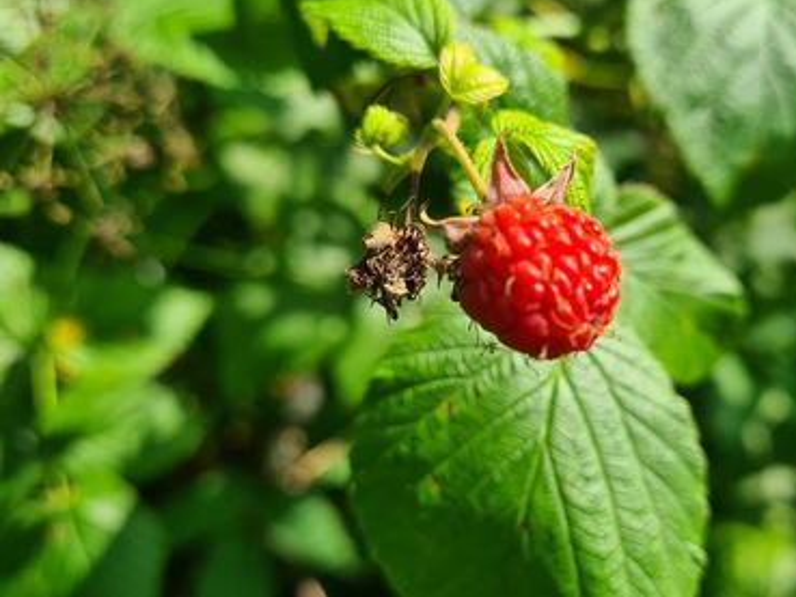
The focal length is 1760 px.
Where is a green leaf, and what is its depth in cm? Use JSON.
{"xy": [527, 468], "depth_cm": 20.5}
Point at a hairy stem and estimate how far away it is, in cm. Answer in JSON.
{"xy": [460, 156], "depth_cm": 18.6}
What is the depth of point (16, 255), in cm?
25.7
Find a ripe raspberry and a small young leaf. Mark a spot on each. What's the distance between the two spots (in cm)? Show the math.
Ripe raspberry: at (533, 266), depth ~ 17.7 cm
Small young leaf: at (669, 283), depth ~ 23.9 cm
Offset across the image ~ 1.8 cm
Depth offset = 23.9 - 17.7 = 6.2 cm
Straight-line distance = sqrt(offset across the image**2 + depth offset**2) = sqrt(1.8**2 + 6.2**2) = 6.5 cm
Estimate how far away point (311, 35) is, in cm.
22.3
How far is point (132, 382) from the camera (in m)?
0.264
